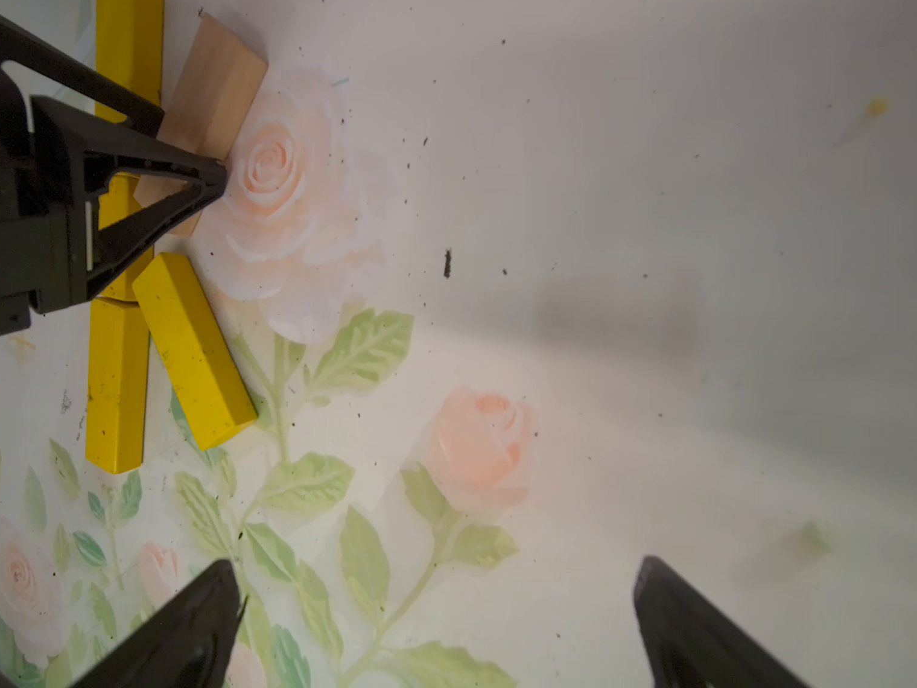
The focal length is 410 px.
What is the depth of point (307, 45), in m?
0.181
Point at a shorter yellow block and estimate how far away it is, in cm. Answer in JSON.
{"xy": [169, 294], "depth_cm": 20.4}
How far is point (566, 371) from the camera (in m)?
0.147
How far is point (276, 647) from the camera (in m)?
0.216
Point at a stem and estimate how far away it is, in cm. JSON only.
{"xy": [443, 530], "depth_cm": 17.2}
